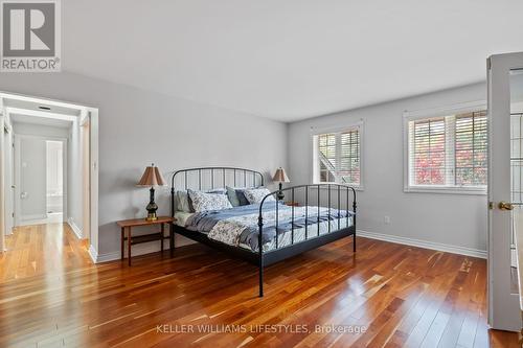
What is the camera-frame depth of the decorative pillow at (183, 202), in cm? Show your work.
Edge pixels: (180, 190), (184, 212)
Physical size across the line of sight ~ 34.6 cm
Size in pixels = sqrt((184 - 180)**2 + (212 - 190)**2) = 22 px
Focal length ~ 240 px
Distance from the camera = focal length * physical size / size in pixels = 240 * 34.6 / 22 = 377.5 cm
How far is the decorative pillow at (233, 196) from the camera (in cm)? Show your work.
Edge pixels: (229, 186), (235, 206)
Physical size across the line of sight ~ 37.7 cm
Size in pixels = sqrt((235 - 229)**2 + (206 - 186)**2) = 21 px
Distance from the camera = focal length * physical size / size in pixels = 240 * 37.7 / 21 = 430.9 cm
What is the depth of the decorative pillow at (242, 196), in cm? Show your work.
Edge pixels: (240, 188), (244, 205)
Physical size across the line of sight ~ 31.6 cm
Size in pixels = sqrt((244 - 240)**2 + (205 - 188)**2) = 17 px
Distance from the camera = focal length * physical size / size in pixels = 240 * 31.6 / 17 = 446.1 cm
